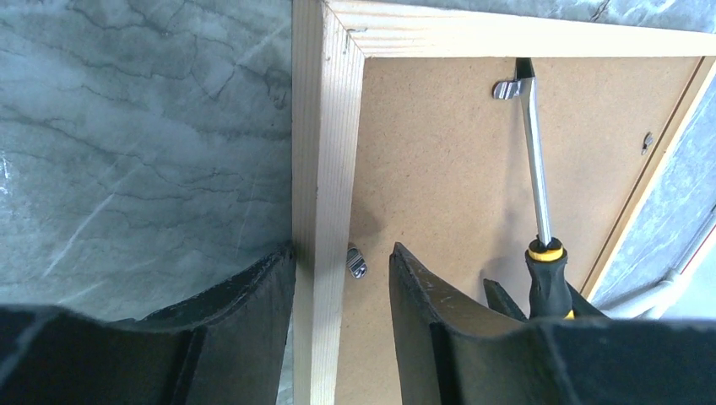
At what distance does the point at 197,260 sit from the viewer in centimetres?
13.1

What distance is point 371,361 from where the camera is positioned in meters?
0.22

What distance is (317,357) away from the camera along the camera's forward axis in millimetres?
173

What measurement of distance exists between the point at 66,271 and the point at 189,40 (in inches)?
3.06

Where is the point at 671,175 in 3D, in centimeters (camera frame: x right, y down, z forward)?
(36.0, -3.3, 41.2)

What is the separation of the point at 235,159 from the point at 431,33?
0.08 metres

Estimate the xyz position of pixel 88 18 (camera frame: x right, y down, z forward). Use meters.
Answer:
(-0.064, -0.044, 0.085)

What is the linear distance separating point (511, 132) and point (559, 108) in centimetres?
4.0

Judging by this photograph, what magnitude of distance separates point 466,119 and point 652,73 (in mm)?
174

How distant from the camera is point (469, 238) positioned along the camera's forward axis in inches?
8.30

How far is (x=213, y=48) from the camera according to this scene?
0.336 ft

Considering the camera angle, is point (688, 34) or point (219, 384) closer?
point (219, 384)

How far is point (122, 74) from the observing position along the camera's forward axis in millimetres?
94

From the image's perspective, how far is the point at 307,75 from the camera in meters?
0.11

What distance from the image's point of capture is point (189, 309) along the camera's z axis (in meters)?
0.08

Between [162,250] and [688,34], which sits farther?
[688,34]

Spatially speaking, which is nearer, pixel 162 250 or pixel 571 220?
pixel 162 250

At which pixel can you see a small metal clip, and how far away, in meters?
(357, 260), 0.165 meters
